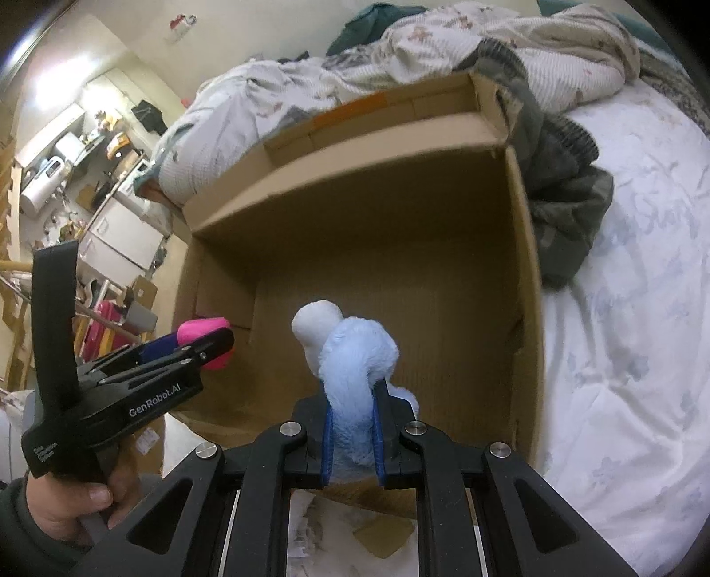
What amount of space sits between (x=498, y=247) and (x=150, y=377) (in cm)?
25.4

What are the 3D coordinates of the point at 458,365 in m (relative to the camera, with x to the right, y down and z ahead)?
(0.079, 0.044, 0.193)

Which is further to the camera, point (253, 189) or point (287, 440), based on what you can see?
point (253, 189)

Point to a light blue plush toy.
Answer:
(355, 368)

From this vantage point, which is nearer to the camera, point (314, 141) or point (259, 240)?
point (259, 240)

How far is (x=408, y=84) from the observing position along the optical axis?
0.22m

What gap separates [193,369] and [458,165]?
0.603 feet

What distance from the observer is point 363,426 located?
98 mm

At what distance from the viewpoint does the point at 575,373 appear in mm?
153

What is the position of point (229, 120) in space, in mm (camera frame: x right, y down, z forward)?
(-277, -421, 462)

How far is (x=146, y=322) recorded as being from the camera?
1.47 metres

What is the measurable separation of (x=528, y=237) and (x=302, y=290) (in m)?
0.22

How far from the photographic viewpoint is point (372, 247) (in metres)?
0.25

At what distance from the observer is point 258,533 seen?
40mm

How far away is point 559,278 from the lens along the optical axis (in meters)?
0.18

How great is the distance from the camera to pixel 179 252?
1948 mm

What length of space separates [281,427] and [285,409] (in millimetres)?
191

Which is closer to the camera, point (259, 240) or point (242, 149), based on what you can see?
point (259, 240)
